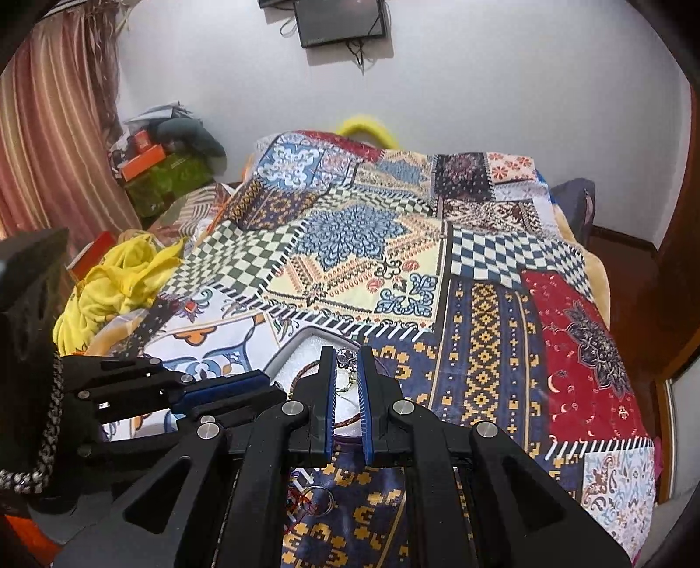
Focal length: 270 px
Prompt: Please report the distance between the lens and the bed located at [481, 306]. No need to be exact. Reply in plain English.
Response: Judging by eye, the bed located at [481, 306] is 22 cm from the camera.

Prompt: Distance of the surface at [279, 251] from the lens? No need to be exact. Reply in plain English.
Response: Relative to the camera, the surface at [279, 251] sits at a depth of 32 cm.

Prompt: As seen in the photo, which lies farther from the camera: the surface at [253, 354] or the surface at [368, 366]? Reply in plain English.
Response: Of the surface at [253, 354] and the surface at [368, 366], the camera is farther from the surface at [253, 354].

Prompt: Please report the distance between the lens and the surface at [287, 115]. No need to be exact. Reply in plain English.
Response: The depth at the surface at [287, 115] is 122 cm.

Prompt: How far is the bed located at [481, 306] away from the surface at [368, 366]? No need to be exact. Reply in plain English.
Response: The bed located at [481, 306] and the surface at [368, 366] sit about 16 cm from each other.

